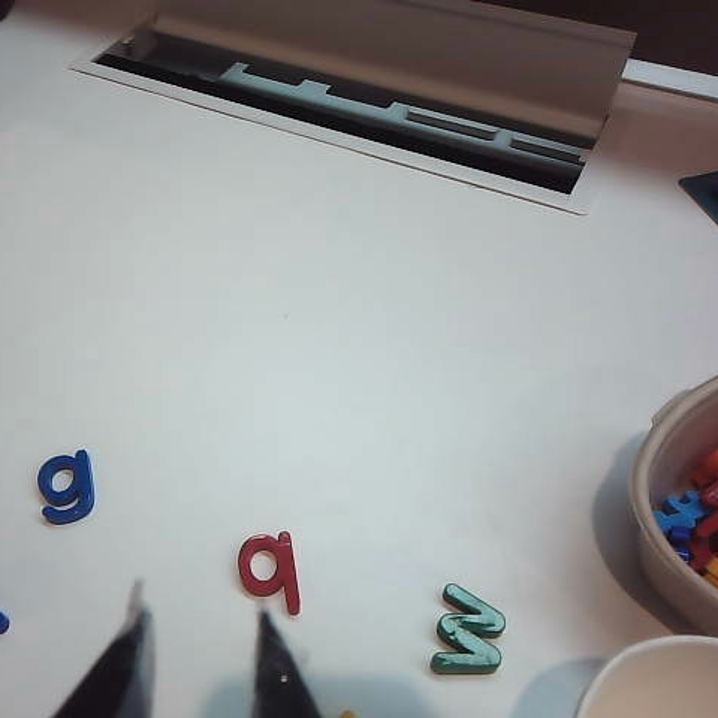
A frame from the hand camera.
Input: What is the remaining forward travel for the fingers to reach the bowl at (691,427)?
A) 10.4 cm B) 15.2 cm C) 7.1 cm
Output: B
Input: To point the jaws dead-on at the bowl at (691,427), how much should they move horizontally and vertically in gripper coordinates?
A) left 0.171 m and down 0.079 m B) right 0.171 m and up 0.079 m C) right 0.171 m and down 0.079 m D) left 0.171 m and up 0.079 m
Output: C
